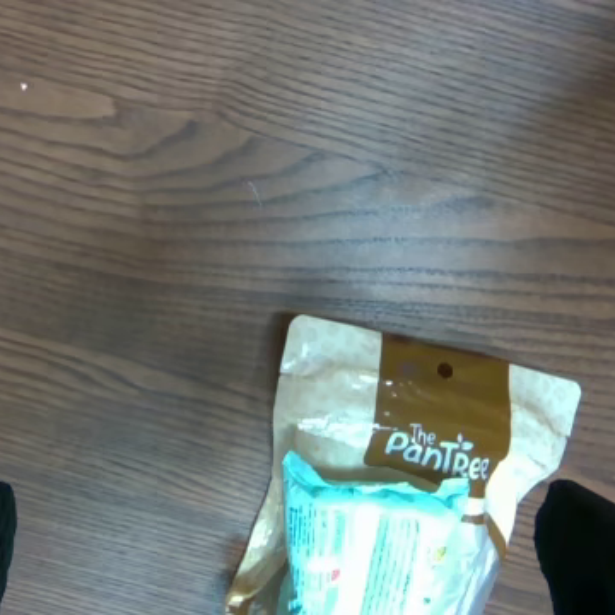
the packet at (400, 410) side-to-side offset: right by 58 mm
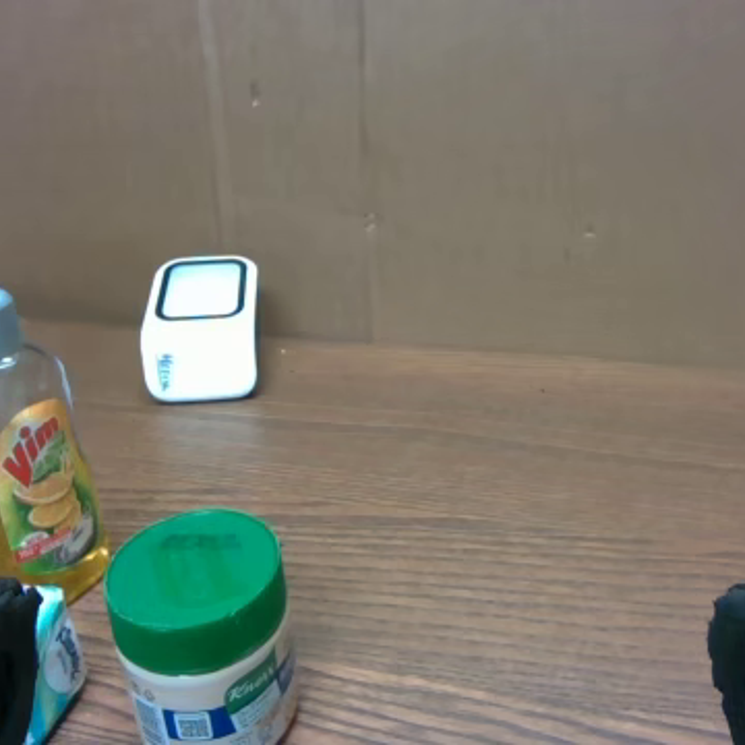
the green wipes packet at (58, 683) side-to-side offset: left by 141 mm
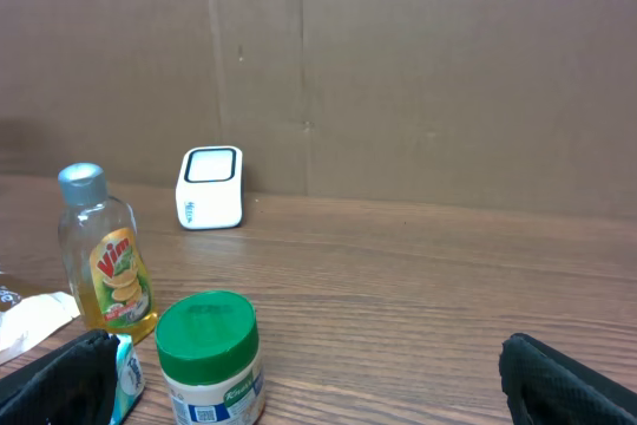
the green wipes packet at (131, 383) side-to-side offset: left by 141 mm
